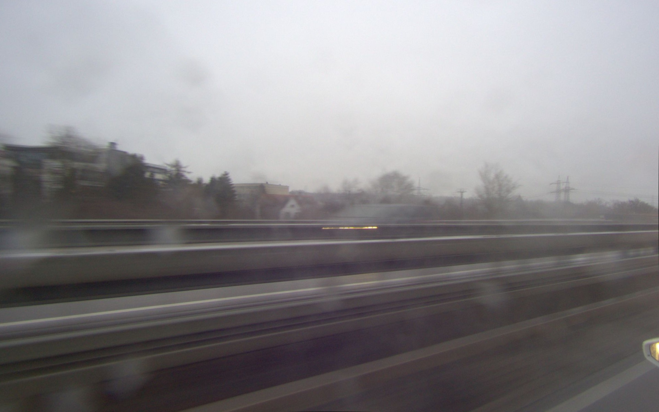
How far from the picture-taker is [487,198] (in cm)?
5621

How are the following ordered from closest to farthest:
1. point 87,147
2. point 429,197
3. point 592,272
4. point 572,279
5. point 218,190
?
point 572,279, point 592,272, point 87,147, point 429,197, point 218,190

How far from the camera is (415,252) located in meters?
3.53

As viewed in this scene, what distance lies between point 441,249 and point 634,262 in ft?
16.1

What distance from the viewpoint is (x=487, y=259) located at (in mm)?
5798

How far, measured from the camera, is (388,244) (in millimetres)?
3391

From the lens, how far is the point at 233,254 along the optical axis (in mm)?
2586

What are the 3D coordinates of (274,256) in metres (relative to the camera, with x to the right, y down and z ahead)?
(-0.46, 0.37, 2.75)

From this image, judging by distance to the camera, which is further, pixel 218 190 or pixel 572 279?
pixel 218 190

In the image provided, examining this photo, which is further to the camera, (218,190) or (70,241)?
(218,190)

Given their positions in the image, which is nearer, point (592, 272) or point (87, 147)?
point (592, 272)

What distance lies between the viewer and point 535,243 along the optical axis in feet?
15.5

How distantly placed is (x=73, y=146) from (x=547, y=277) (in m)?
37.3

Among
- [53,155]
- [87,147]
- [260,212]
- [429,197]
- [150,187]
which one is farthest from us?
[429,197]

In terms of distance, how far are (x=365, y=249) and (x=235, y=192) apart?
57.8ft

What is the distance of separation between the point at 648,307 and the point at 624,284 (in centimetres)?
114

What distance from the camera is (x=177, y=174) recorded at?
74483mm

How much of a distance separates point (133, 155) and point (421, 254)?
8013 cm

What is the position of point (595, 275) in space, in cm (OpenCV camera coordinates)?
(406, 100, 521)

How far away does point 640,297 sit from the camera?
19.6 feet

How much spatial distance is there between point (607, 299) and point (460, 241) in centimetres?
349

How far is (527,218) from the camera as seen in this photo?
6.57 meters

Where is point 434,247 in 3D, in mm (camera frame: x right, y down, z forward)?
(1119, 403, 3680)
